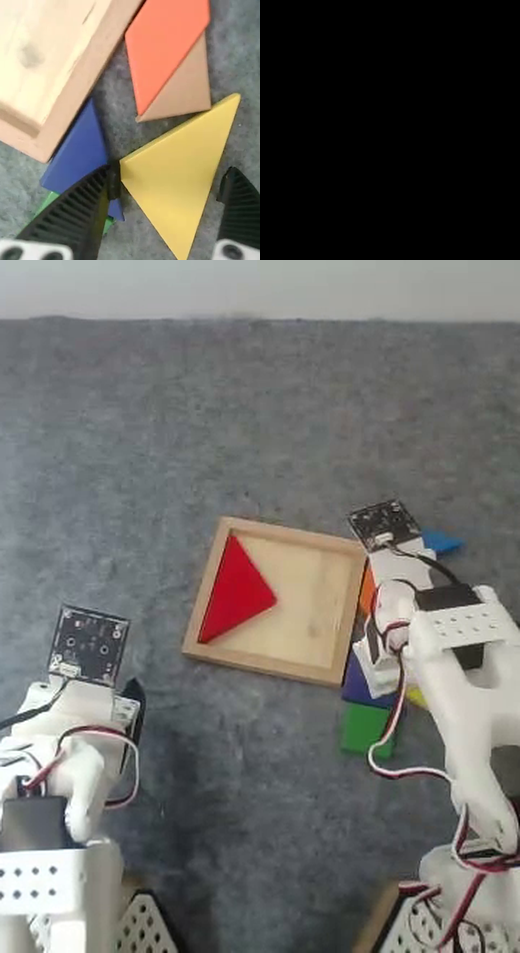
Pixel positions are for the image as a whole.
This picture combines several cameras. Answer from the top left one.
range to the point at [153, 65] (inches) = 4.1
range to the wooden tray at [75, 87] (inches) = 4.2
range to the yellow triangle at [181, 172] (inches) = 4.8
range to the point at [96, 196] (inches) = 3.9
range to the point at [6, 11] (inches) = 4.1
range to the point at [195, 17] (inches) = 3.9
